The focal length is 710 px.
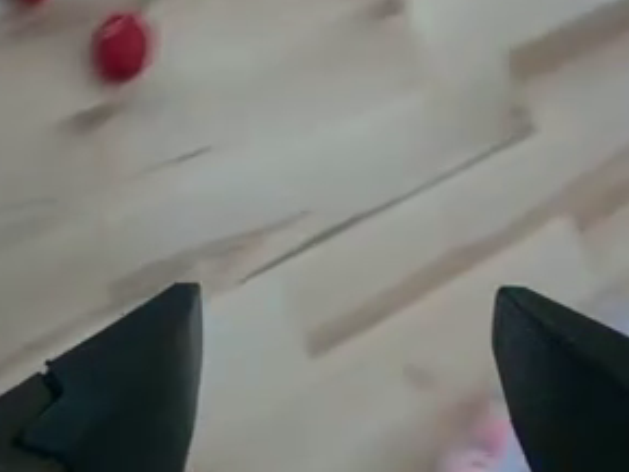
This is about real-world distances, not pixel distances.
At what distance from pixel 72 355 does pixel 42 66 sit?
0.218 metres

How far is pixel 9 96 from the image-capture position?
26.2 cm

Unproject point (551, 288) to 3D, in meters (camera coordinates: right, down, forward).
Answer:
(0.121, 0.026, 0.368)

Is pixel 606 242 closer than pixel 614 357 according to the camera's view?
No

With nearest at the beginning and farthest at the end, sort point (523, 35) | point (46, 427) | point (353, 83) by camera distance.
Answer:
point (46, 427), point (353, 83), point (523, 35)

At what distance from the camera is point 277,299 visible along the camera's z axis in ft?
0.999

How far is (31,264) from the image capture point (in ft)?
0.866

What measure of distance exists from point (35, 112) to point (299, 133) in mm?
109

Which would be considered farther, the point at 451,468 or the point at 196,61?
the point at 451,468

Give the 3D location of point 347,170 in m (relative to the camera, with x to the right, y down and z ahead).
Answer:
(0.014, -0.030, 0.319)

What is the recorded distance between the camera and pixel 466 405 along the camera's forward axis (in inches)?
13.59

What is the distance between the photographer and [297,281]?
30.8cm

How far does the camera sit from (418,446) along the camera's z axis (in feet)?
1.093

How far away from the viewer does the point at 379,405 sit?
0.325 meters

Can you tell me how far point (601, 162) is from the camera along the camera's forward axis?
1.260ft

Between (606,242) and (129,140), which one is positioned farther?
(606,242)

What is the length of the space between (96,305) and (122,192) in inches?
1.79

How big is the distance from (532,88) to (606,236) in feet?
0.294

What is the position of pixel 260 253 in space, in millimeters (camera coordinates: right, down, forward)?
(-24, 7, 301)

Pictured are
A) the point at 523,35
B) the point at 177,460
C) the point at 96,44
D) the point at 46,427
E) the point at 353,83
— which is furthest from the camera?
the point at 523,35

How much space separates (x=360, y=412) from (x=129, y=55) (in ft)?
0.598

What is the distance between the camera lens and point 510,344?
103 mm

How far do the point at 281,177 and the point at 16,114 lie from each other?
110mm
